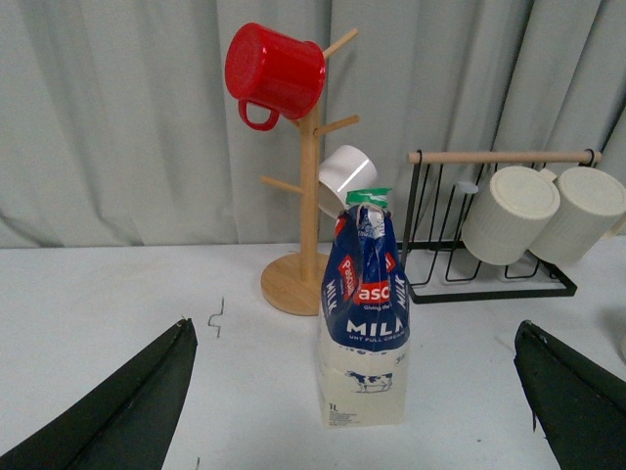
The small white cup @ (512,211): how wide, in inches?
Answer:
2.9 inches
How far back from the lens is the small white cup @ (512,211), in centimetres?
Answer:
40.5 centimetres
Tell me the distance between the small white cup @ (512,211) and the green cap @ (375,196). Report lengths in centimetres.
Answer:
20.6 centimetres
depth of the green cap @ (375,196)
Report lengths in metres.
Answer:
0.279 metres
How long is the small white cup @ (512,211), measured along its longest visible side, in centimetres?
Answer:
11.9 centimetres
